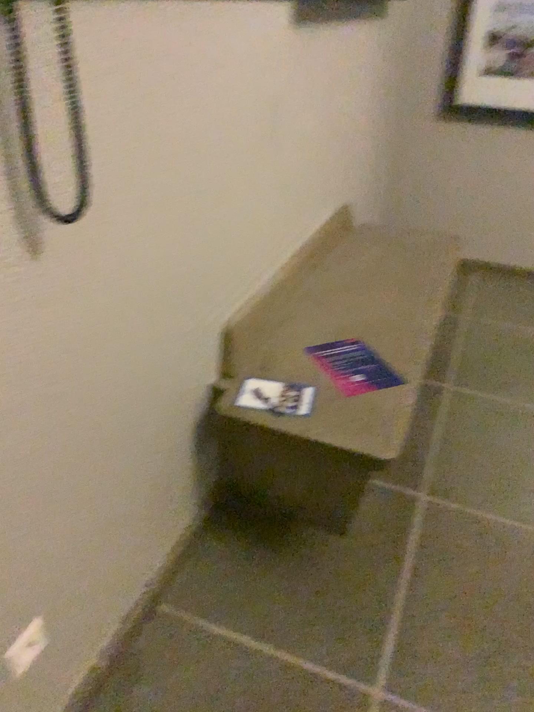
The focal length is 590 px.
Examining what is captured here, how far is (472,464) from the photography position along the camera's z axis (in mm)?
2072

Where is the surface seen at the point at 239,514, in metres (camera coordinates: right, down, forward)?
(-0.08, 0.52, 1.84)

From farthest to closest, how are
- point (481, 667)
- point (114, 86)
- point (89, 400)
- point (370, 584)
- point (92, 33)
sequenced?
point (370, 584) > point (481, 667) > point (89, 400) > point (114, 86) > point (92, 33)

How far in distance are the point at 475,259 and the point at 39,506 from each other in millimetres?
3138

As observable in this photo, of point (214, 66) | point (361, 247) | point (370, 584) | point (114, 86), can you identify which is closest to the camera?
point (114, 86)

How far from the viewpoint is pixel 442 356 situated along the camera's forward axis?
269 centimetres

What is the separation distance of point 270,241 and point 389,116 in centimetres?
182

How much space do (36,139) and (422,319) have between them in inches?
57.5

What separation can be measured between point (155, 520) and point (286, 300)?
86cm

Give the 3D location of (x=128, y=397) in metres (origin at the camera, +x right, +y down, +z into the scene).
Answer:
(-0.29, 0.11, 1.26)

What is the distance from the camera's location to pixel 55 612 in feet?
3.85

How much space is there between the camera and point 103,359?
3.73 feet

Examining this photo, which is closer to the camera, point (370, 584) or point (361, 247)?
point (370, 584)

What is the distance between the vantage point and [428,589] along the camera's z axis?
1626 mm

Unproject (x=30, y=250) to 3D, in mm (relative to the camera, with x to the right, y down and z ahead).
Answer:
(-345, -144, 867)

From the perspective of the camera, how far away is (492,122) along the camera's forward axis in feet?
10.5

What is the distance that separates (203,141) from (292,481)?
998mm

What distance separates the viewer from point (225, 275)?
160 centimetres

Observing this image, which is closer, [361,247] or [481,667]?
[481,667]

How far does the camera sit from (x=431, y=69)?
320 centimetres

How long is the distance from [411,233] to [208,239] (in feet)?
5.11

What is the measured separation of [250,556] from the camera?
171 centimetres
